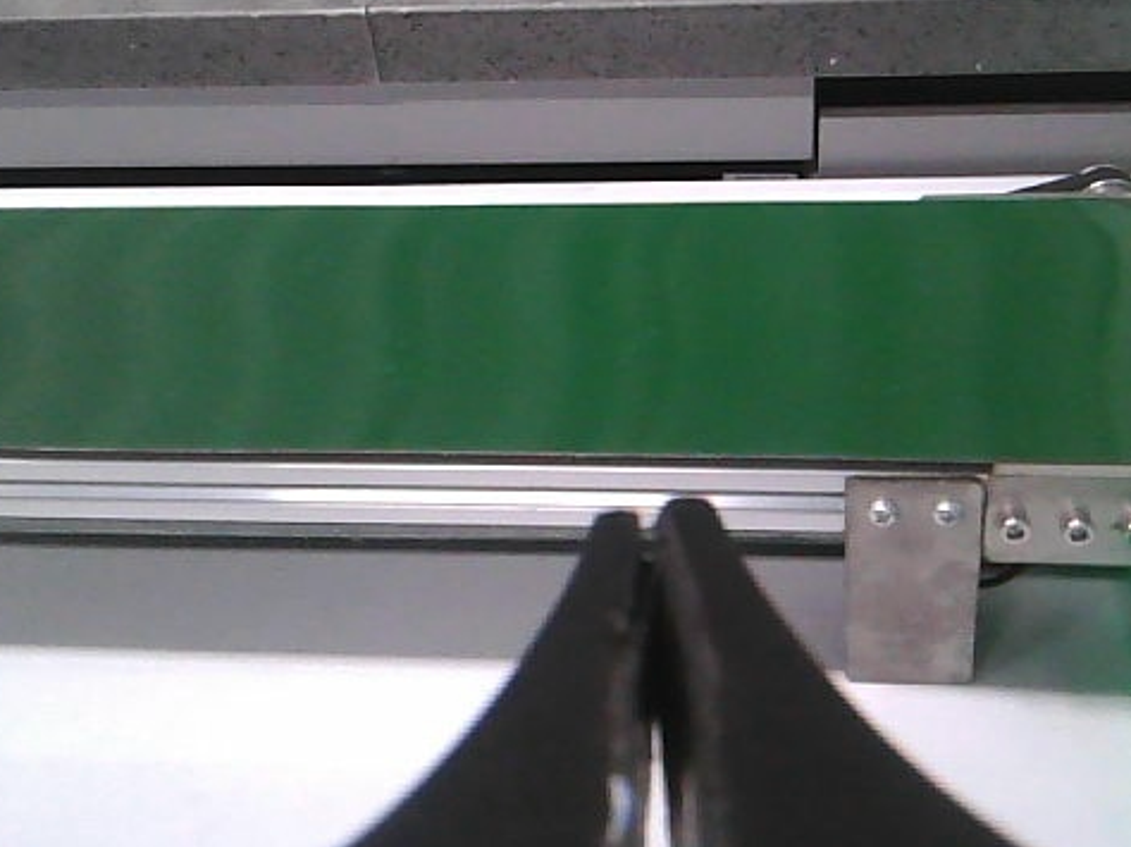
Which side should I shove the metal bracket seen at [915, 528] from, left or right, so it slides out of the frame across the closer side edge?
left
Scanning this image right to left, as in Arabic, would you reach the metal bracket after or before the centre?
before
